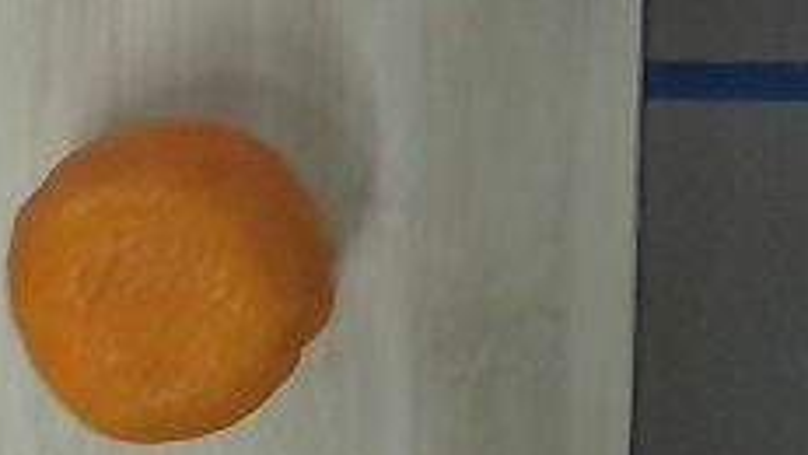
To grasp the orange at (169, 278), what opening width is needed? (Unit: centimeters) 7.2 cm
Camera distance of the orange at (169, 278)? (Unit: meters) 0.347 m
